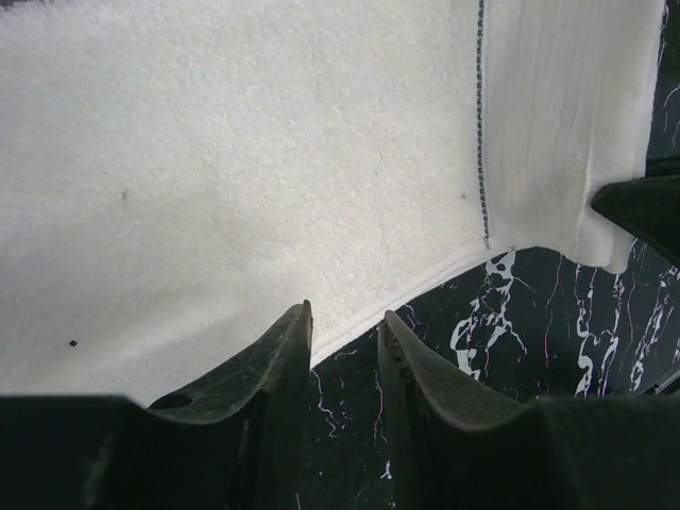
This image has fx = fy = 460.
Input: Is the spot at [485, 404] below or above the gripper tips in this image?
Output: below
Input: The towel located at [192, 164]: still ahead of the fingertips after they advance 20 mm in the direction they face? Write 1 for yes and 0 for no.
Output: 1
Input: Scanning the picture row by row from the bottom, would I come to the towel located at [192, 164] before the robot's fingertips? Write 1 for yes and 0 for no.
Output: 0
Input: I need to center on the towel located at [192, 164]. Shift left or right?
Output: left
